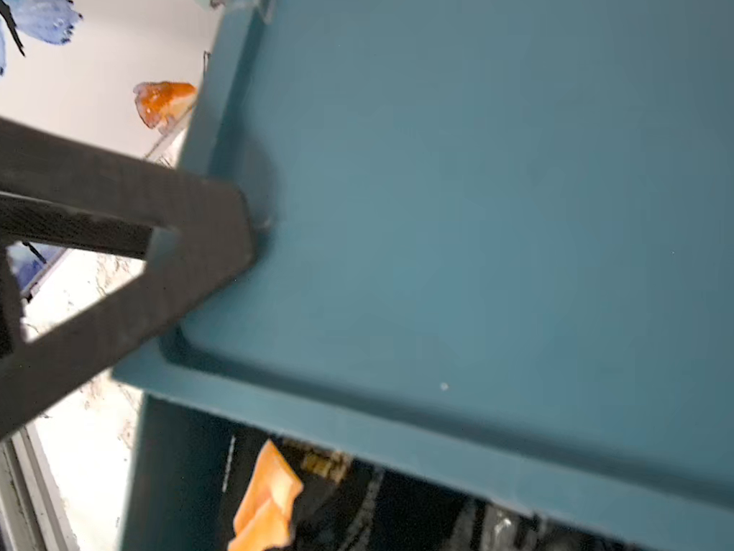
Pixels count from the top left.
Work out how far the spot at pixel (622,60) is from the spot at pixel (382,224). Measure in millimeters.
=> 42mm
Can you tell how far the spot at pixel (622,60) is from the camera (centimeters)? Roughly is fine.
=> 8cm
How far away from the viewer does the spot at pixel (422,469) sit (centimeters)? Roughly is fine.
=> 7cm
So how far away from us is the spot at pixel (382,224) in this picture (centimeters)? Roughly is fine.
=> 9cm
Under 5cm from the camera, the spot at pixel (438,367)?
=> no
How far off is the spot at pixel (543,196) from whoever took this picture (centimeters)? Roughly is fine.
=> 8cm
